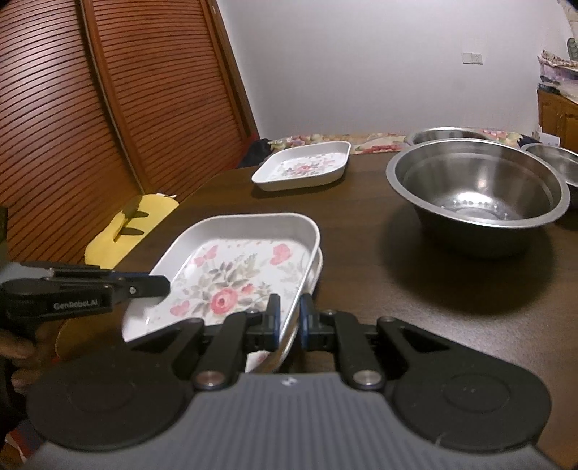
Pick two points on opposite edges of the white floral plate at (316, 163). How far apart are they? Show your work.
Physical size: about 15.8 cm
Edges: (252, 175), (347, 159)
Size in the image = sqrt((347 - 252)^2 + (175 - 159)^2) = 96 px
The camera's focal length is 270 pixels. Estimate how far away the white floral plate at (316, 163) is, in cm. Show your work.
Depth = focal length * physical size / size in the image = 270 * 15.8 / 96 = 44.4 cm
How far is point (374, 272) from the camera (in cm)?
21.4
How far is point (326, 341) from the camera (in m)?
0.09
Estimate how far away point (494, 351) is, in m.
0.12
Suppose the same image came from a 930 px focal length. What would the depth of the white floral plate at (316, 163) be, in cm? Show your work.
Depth = focal length * physical size / size in the image = 930 * 15.8 / 96 = 153.1 cm
